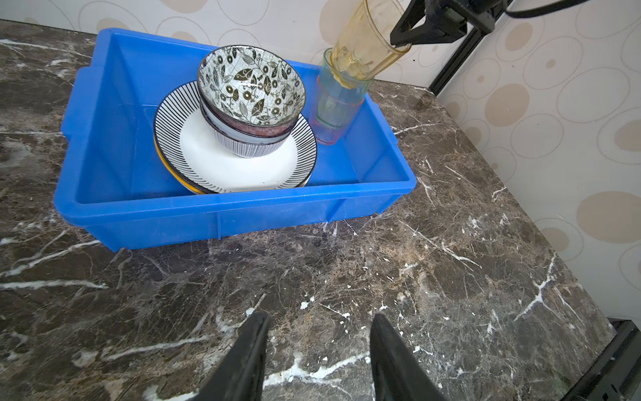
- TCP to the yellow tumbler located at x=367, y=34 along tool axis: 27cm.
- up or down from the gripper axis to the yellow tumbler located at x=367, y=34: Up.
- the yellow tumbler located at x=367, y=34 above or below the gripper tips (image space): Above.
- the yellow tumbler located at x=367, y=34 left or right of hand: Right.
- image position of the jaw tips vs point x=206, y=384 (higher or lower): Higher.
